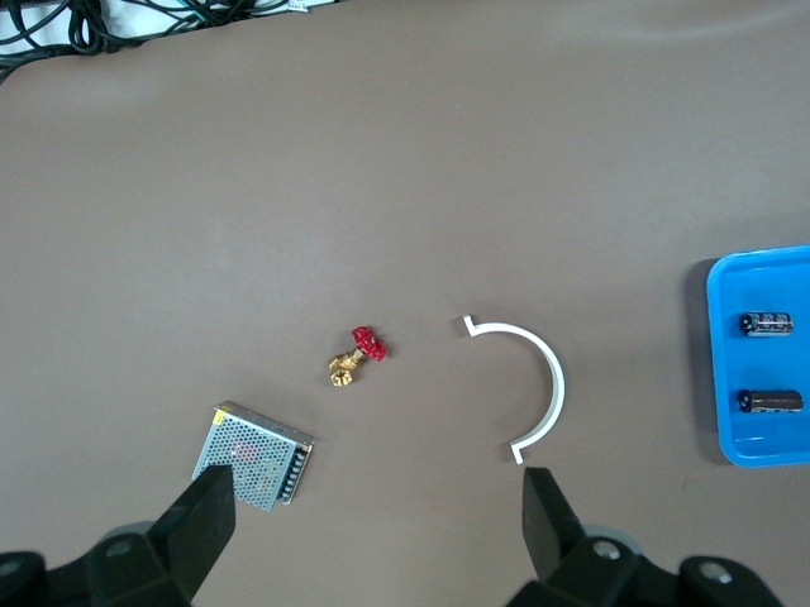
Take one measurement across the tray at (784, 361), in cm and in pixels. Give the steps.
True size ≈ 26.4 cm
Edges: (757, 251), (757, 467)
Size in pixels = 467 - 251 = 216 px
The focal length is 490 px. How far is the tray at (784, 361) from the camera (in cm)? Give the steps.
Depth = focal length · true size / size in pixels = 490 · 26.4 / 216 = 59.9 cm
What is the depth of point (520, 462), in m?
0.61
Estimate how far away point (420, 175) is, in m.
0.62
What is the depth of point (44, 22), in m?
0.62
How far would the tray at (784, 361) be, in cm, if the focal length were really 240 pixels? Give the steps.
Depth = focal length · true size / size in pixels = 240 · 26.4 / 216 = 29.3 cm
